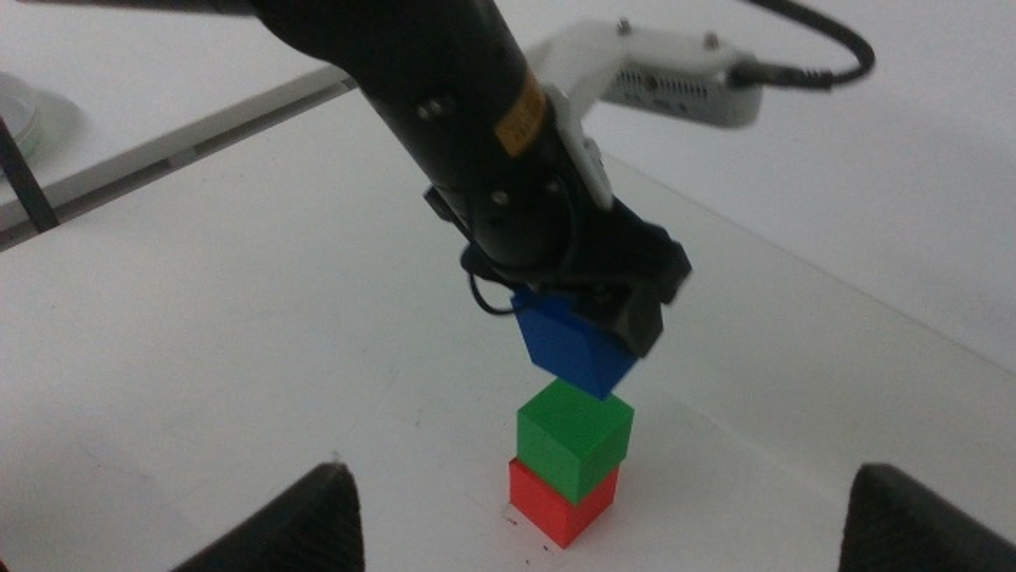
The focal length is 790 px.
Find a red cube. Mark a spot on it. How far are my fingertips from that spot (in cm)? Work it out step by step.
Where the fingertips would meet: at (604, 524), depth ~ 11.9 cm
Red cube: at (562, 518), depth ~ 49.2 cm
Ahead = object depth - fingertip depth = 49.2 - 11.9 = 37.3 cm
Right of the fingertips ~ -0.5 cm
Down from the fingertips ~ 9.6 cm
Total distance = sqrt(ahead**2 + right**2 + down**2) = sqrt(37.3**2 + (-0.5)**2 + 9.6**2) = 38.5 cm
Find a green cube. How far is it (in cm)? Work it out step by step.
Pixel: (572, 425)
Edges: (533, 399), (614, 466)
Apparent size = sqrt((614 - 533)**2 + (466 - 399)**2) = 105 px
True size ~ 6.6 cm
Distance = focal length * true size / apparent size = 790 * 6.6 / 105 = 49.7 cm
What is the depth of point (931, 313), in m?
0.663
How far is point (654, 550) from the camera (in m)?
0.518
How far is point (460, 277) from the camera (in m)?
0.673
